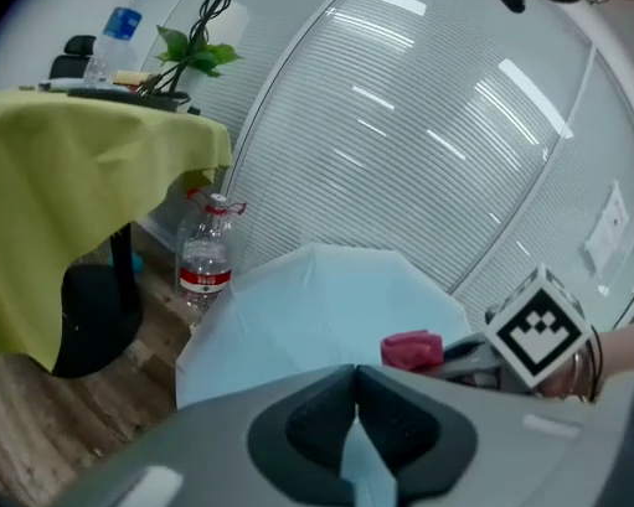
- Measure how far the spot at pixel column 433, row 264 and the umbrella at pixel column 320, row 303 are from each other.
- 56.6 cm
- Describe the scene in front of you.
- You are facing a pale blue umbrella-like canopy in a room with striped, glossy wall panels. On the left is a table with a yellow-green cloth, holding a plant and a bottle, with a large clear bottle on the floor beside it. On the right, an arm is next to a white cube with a black-and-white marker, near a piece of red material.
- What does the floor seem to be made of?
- It seems to be made of wood or a wood-look material.
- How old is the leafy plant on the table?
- Can't tell from the photo.
- Looking at this photo, would you say the umbrella at pixel column 320, row 303 is nearer to the camera than the spot at pixel column 437, row 179? (Y/N)
- Y
- How far away from the viewer does the spot at pixel column 433, row 264 sit?
- 69.2 cm
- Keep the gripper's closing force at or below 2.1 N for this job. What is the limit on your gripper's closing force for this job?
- The closing force must not go above 2.1 N.
